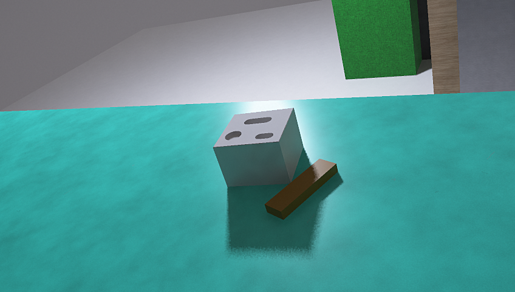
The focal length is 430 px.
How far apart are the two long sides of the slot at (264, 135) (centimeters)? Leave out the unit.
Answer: 1.1
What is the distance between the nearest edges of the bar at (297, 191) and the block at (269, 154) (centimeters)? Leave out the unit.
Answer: 1.0
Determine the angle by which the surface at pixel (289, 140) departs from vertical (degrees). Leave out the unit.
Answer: 0
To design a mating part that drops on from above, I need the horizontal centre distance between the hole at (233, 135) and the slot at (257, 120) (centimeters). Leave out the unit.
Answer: 3.4
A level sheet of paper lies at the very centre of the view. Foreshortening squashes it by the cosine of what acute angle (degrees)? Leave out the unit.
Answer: 61
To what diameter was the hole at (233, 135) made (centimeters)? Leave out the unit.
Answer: 1.8
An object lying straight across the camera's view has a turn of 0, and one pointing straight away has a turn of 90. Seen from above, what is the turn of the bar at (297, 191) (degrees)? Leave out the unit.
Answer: 43
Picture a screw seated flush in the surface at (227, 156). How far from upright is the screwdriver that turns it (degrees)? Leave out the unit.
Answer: 90
